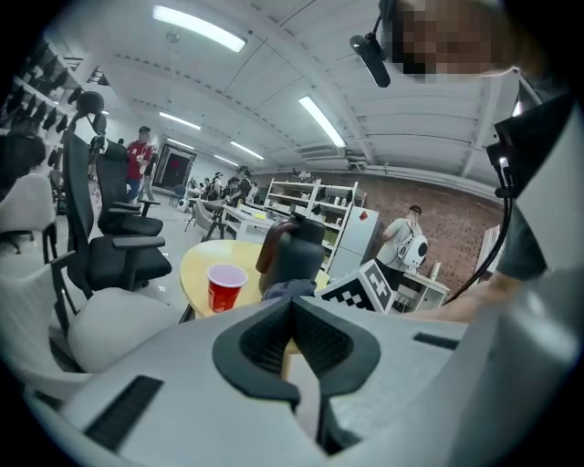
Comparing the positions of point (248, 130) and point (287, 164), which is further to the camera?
point (287, 164)

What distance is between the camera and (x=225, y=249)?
1.735 ft

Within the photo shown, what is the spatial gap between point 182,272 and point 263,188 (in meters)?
5.630

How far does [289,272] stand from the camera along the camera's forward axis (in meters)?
0.289

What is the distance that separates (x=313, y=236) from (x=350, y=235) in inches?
99.13

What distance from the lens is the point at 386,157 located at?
2554mm

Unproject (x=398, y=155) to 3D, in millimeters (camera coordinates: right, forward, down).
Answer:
(2301, 2296, -1600)

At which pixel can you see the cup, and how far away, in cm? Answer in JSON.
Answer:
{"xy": [225, 287], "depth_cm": 20.9}

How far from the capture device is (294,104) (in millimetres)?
2037

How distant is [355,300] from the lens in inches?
5.64

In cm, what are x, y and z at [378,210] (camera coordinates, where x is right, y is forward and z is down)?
(196.8, 278.3, -45.1)

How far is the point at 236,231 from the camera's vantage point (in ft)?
4.948

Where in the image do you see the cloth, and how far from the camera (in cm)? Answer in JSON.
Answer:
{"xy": [287, 291], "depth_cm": 22.5}

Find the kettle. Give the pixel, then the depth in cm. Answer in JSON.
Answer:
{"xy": [294, 251], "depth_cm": 28.5}

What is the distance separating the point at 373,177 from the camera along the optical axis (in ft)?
9.523

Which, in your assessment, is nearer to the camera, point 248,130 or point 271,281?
point 271,281

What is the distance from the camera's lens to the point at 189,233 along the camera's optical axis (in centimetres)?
241.3

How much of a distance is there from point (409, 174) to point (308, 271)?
10.666 ft

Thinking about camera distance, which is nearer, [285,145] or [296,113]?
[296,113]

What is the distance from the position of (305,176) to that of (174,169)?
5093mm
